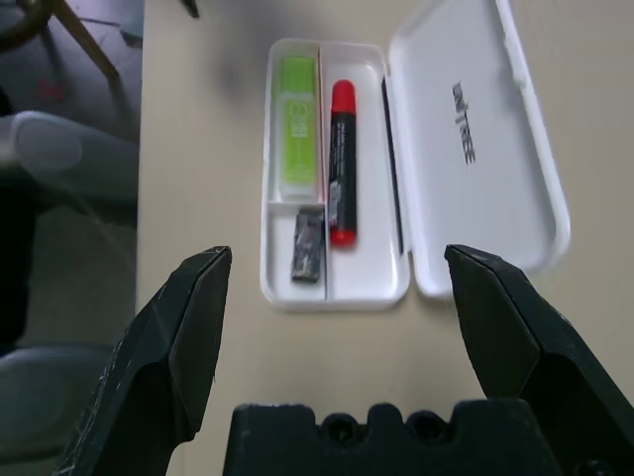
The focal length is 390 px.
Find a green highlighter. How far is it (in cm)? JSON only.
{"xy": [296, 121], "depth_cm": 27.0}
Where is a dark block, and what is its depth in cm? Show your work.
Location: (308, 247)
Edges: (294, 244), (323, 247)
Size in the image = sqrt((323 - 294)^2 + (247 - 244)^2) = 29 px
Physical size: about 1.8 cm
Depth = focal length * physical size / size in the image = 390 * 1.8 / 29 = 24.2 cm
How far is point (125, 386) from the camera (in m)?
0.072
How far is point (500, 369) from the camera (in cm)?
9.2
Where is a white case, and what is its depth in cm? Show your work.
Location: (342, 282)
Edges: (262, 195), (542, 121)
Size in the image = sqrt((542 - 262)^2 + (195 - 121)^2) = 290 px
Physical size: about 16.1 cm
Depth = focal length * physical size / size in the image = 390 * 16.1 / 290 = 21.7 cm
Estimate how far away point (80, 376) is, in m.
0.341
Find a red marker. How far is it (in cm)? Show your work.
Location: (342, 164)
Edges: (329, 165), (356, 164)
Size in the image = sqrt((356 - 329)^2 + (165 - 164)^2) = 27 px
Physical size: about 1.7 cm
Depth = focal length * physical size / size in the image = 390 * 1.7 / 27 = 24.6 cm
